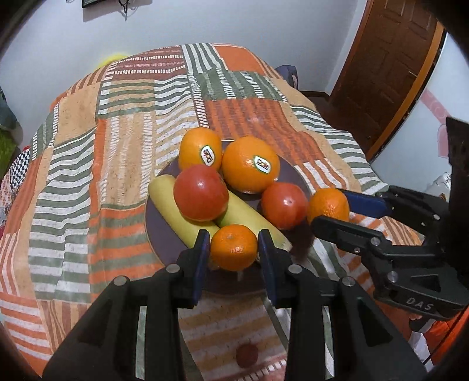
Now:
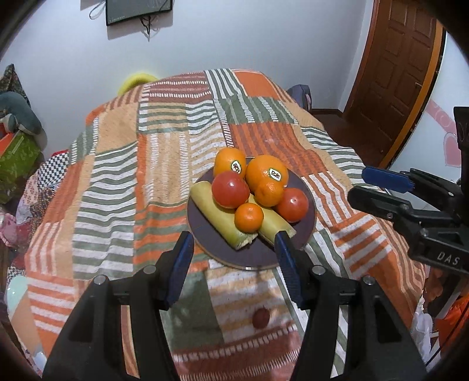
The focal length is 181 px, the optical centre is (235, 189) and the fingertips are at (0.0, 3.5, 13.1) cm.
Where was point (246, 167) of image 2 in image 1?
[222, 154]
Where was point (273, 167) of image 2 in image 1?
[259, 154]
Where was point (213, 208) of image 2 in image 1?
[177, 214]
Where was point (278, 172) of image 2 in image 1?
[266, 161]
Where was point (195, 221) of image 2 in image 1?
[155, 231]
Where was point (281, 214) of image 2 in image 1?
[270, 219]
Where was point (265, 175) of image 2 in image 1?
[248, 166]
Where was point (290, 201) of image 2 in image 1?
[284, 202]
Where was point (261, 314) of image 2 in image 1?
[247, 350]
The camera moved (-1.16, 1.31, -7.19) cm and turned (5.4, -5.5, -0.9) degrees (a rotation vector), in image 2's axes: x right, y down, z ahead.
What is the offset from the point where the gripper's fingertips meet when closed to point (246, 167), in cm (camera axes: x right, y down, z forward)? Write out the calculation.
In image 1: (222, 154)
Lens distortion: small
Without the rotation = (222, 154) rotated by (-5.4, 5.5, 0.9) degrees = (240, 171)
Disparity in x = 240 - 246 = -6 px, too small to triangulate
Depth: about 27.0 cm
Right of the camera = (x - centre x) * depth / focal length = (246 - 235) * 27.0 / 181 = 1.6 cm
Down from the camera = (y - centre y) * depth / focal length = (167 - 189) * 27.0 / 181 = -3.3 cm
From the fingertips = (right, down, depth) - fingertips = (1.6, -3.3, 27.0) - (0.0, 3.5, 13.1) = (1.6, -6.8, 13.9) cm
Is that point where the fingertips would close? no
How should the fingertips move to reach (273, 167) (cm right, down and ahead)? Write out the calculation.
In image 1: (259, 154)
Lens distortion: small
Without the rotation = (259, 154) rotated by (-5.4, 5.5, 0.9) degrees = (277, 172)
Disparity in y = 172 - 167 = 5 px, too small to triangulate
Depth: about 25.5 cm
Right of the camera = (x - centre x) * depth / focal length = (273 - 235) * 25.5 / 181 = 5.4 cm
Down from the camera = (y - centre y) * depth / focal length = (167 - 189) * 25.5 / 181 = -3.1 cm
From the fingertips = (right, down, depth) - fingertips = (5.4, -3.1, 25.5) - (0.0, 3.5, 13.1) = (5.4, -6.6, 12.4) cm
Is that point where the fingertips would close? no
